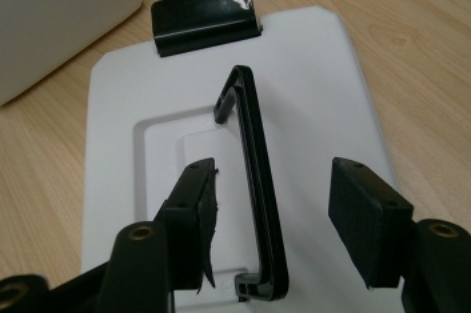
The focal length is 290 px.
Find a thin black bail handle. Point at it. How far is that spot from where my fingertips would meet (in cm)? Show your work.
Where the fingertips would meet: at (271, 176), depth ≈ 11.2 cm
Thin black bail handle: at (254, 185), depth ≈ 12.0 cm
Ahead = object depth − fingertip depth = 12.0 − 11.2 = 0.8 cm
Right of the fingertips ≈ -0.7 cm
Down from the fingertips ≈ 0.4 cm
Total distance = √(ahead² + right² + down²) = √(0.8² + (-0.7)² + 0.4²) = 1.1 cm
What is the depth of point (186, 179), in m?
0.088
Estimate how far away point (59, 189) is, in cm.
20.3
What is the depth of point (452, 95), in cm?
18.5
